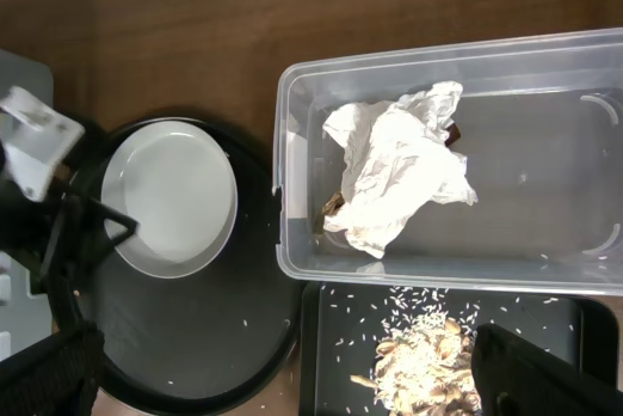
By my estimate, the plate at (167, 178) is 48 cm from the camera.
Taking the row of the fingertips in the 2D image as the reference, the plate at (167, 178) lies above it.
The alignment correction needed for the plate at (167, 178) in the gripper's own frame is 15 cm to the left and 11 cm down.
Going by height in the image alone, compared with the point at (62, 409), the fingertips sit higher.
